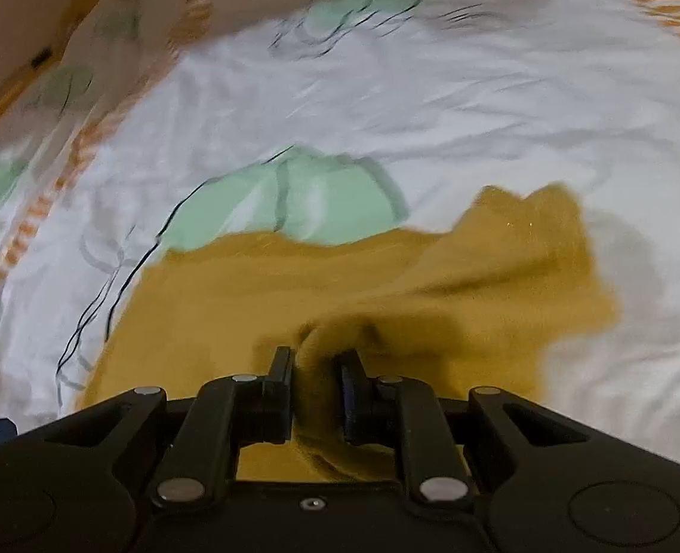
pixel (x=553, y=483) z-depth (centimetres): 6
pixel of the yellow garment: (x=285, y=283)
